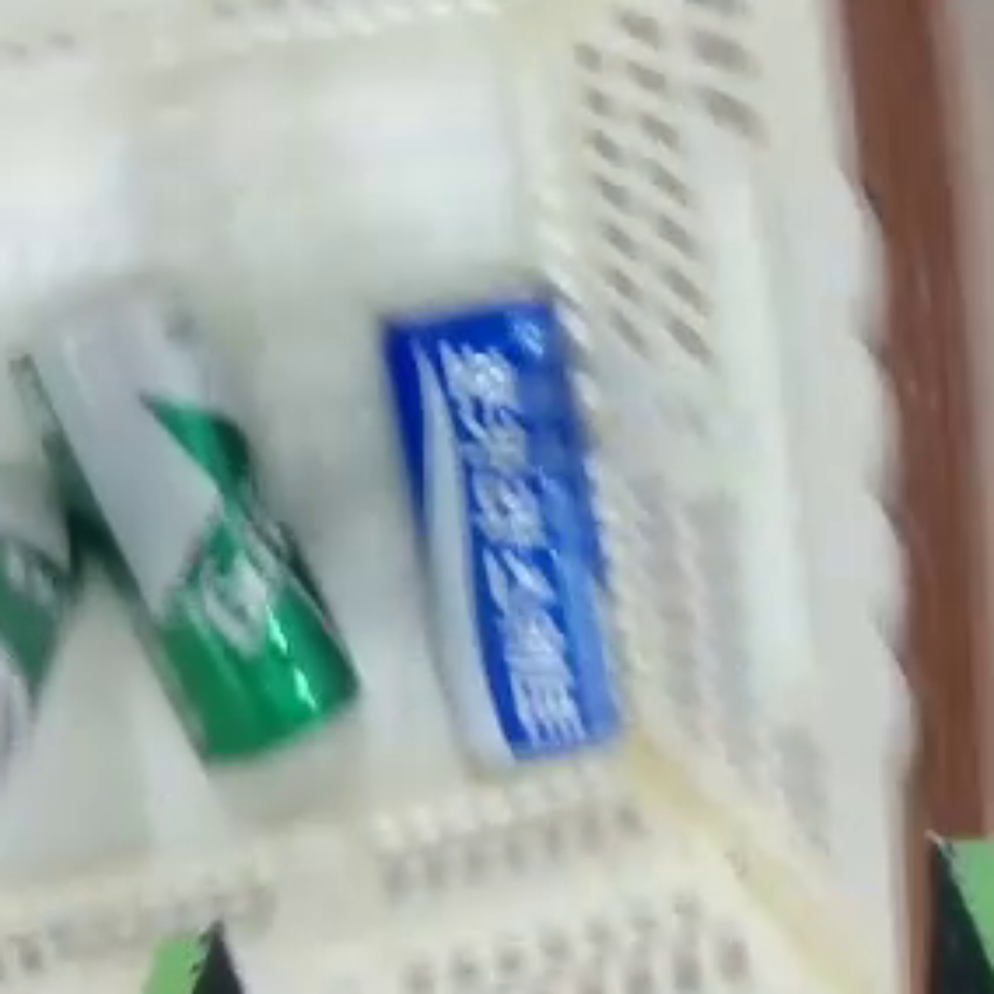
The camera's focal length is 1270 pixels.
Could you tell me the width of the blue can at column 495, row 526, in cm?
About 5 cm, judging by the image.
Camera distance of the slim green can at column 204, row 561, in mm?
About 318 mm from the camera.
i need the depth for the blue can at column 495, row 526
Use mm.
The blue can at column 495, row 526 sits about 335 mm away.
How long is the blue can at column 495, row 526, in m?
0.13 m.
